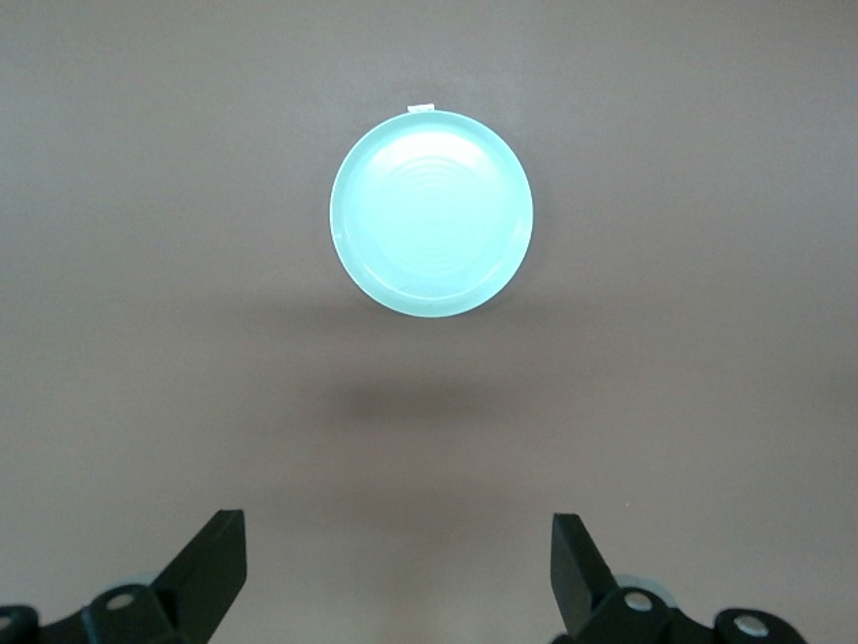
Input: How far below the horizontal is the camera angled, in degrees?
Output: 77°
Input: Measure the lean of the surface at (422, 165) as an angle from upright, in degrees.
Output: 89°
